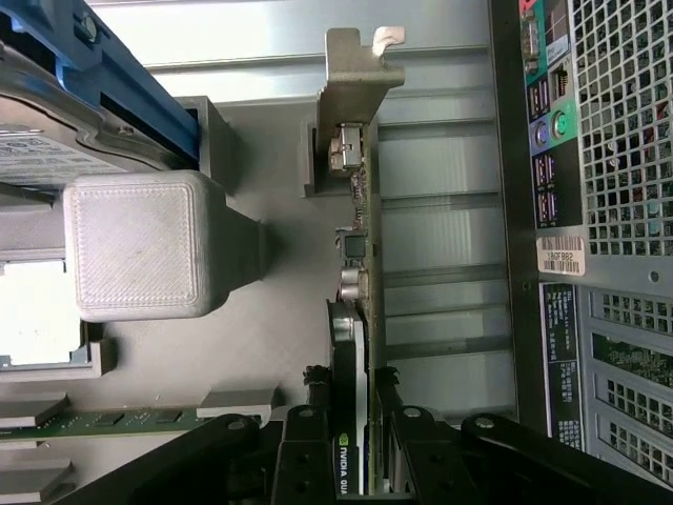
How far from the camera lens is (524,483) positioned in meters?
0.088

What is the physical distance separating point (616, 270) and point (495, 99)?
10.4 cm

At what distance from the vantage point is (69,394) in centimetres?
21.5

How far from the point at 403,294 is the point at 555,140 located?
10.5 cm

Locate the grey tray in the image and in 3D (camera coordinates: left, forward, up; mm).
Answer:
(285,317), at (27, 221, -32)

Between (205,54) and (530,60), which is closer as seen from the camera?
(530,60)

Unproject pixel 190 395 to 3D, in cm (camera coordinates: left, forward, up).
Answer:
(7.7, 21.9, -7.3)

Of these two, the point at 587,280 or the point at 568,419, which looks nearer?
the point at 587,280

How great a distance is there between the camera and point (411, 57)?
22.3cm

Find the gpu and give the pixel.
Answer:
[359, 263]

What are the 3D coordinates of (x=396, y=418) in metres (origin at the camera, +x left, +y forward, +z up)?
(-0.015, 0.103, -0.040)

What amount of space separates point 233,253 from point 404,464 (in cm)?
6.5

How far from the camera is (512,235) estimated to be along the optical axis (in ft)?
0.688

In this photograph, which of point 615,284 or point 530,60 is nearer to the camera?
point 615,284

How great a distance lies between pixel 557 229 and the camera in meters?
0.191

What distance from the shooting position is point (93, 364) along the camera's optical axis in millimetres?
204

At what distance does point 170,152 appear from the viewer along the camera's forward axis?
15.8cm

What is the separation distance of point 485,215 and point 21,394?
0.864 feet

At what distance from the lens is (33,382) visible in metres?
0.213
